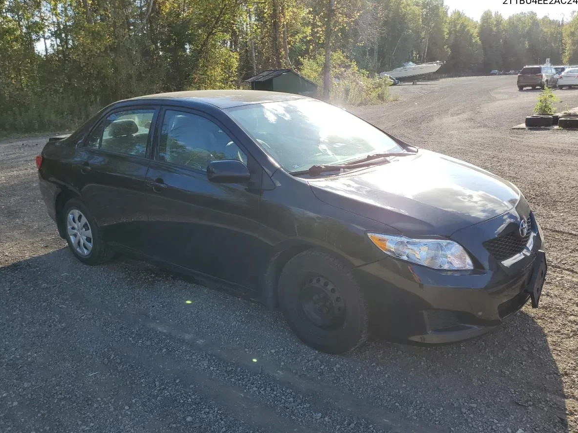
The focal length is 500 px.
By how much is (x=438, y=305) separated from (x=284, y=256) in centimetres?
110

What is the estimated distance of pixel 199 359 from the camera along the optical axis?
137 inches

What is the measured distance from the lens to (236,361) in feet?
11.3

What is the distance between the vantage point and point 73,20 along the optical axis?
1994 centimetres

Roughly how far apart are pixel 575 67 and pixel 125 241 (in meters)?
43.1

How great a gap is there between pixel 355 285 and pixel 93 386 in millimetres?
1811

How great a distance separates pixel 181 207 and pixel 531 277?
2621 millimetres

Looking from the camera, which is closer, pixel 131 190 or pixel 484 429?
pixel 484 429

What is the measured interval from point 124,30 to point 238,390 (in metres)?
21.2

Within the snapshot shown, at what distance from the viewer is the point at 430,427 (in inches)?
107

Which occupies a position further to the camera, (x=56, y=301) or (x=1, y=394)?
(x=56, y=301)

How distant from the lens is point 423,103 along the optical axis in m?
27.6

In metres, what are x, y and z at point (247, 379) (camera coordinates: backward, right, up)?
(-3.24, -0.27, -1.06)

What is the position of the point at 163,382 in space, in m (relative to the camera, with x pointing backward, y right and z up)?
(-3.24, -0.81, -1.08)

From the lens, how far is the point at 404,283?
2.96 meters

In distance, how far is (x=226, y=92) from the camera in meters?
4.65

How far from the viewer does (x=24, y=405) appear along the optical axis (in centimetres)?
306

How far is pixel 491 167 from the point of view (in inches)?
362

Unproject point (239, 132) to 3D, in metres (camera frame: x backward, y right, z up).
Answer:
(-3.76, -0.37, 0.63)

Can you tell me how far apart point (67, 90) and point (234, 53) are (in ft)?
32.7

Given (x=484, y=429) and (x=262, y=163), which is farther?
(x=262, y=163)

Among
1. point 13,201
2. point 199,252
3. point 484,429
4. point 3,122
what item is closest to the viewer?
point 484,429

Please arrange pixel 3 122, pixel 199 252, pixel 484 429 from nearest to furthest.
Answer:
pixel 484 429, pixel 199 252, pixel 3 122
